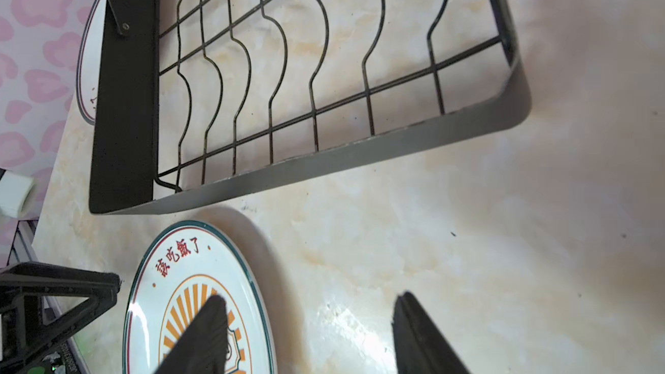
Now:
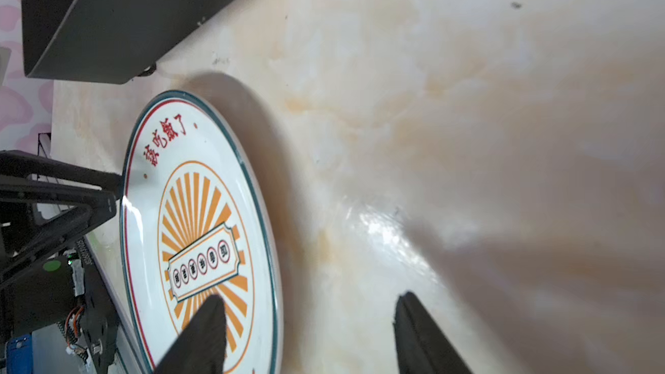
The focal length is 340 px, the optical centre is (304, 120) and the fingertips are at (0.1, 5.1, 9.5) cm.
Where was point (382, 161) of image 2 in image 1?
[376, 313]
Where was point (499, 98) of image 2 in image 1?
[446, 286]
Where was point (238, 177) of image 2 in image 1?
[246, 291]
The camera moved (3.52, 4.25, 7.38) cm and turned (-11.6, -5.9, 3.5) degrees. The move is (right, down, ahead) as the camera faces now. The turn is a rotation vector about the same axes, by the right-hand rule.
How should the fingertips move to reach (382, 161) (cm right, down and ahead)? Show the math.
Match in image 1: (376, 313)
Lens distortion: small, but non-square pixels can throw off triangulation
Depth ≈ 12.3 cm
Right of the camera = (x − centre x) × depth / focal length = (382 − 304) × 12.3 / 340 = 2.8 cm
Down from the camera = (y − centre y) × depth / focal length = (161 − 120) × 12.3 / 340 = 1.5 cm
Offset = (right, down, depth) − fingertips = (2.8, 1.5, 12.3) − (0.1, 5.1, 9.5) = (2.7, -3.6, 2.8) cm
Between the fingers? no
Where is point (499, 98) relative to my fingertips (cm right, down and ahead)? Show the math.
Match in image 1: (446, 286)
Lens distortion: small, but non-square pixels can throw off triangulation
Depth ≈ 9.6 cm
Right of the camera = (x − centre x) × depth / focal length = (499 − 304) × 9.6 / 340 = 5.5 cm
Down from the camera = (y − centre y) × depth / focal length = (98 − 120) × 9.6 / 340 = -0.6 cm
Offset = (right, down, depth) − fingertips = (5.5, -0.6, 9.6) − (0.1, 5.1, 9.5) = (5.4, -5.7, 0.1) cm
Between the fingers? no
